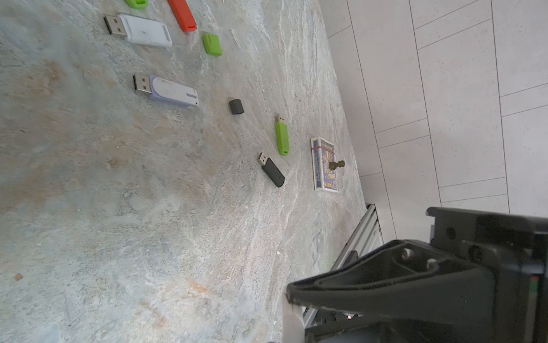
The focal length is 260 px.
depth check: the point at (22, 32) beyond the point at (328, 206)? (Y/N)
N.

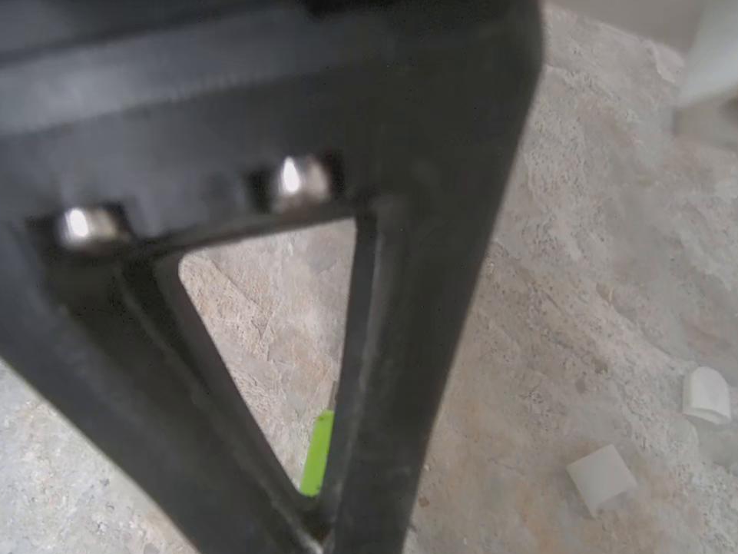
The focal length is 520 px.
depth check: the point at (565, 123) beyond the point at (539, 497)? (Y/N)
Y.

